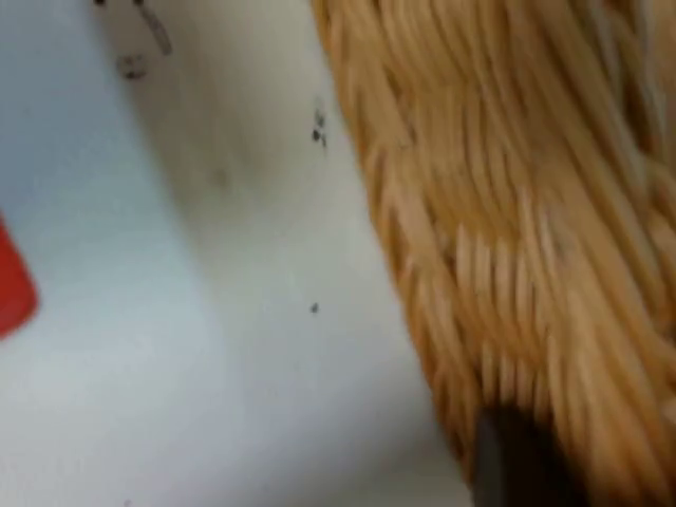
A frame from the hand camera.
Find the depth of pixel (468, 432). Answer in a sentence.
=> Pixel (468, 432) is at a depth of 0.121 m.
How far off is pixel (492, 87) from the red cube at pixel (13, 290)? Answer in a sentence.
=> The vector from the red cube at pixel (13, 290) to pixel (492, 87) has a length of 0.077 m.
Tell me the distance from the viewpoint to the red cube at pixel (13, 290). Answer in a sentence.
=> From the viewpoint of this photo, the red cube at pixel (13, 290) is 0.097 m away.
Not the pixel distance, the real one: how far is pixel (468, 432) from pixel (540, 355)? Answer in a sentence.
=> The estimated distance from pixel (540, 355) to pixel (468, 432) is 0.028 m.
